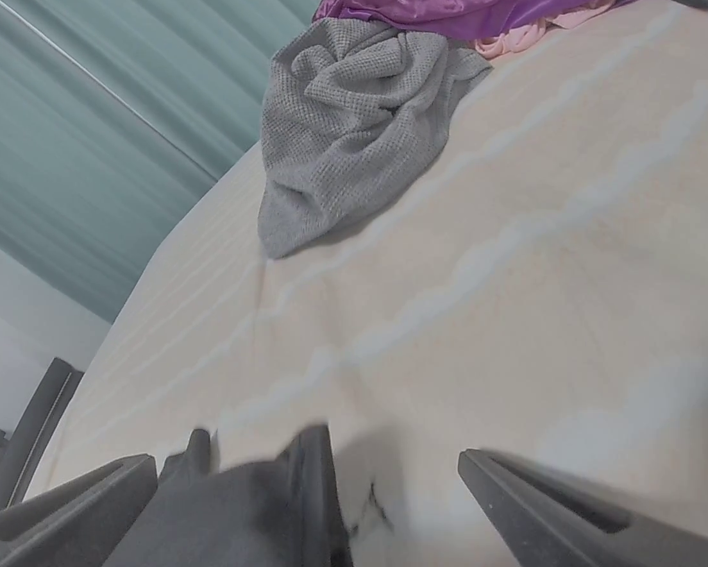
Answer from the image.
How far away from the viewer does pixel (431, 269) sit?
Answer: It's 15.4 centimetres away.
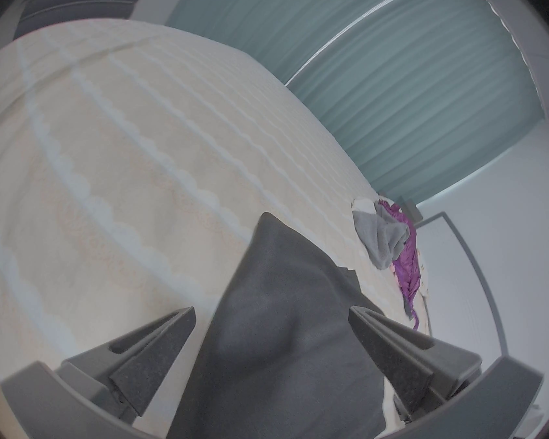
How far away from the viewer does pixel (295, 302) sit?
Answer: It's 14.8 centimetres away.
